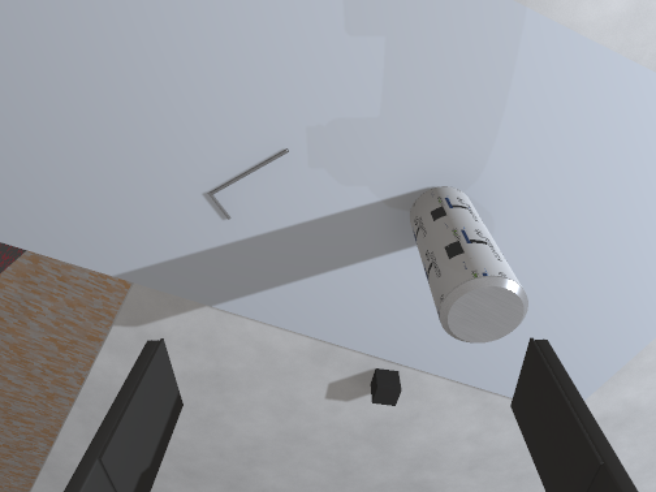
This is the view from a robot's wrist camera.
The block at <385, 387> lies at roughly 0.459 m from the camera.
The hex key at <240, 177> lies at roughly 0.352 m from the camera.
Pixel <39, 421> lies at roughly 1.992 m from the camera.
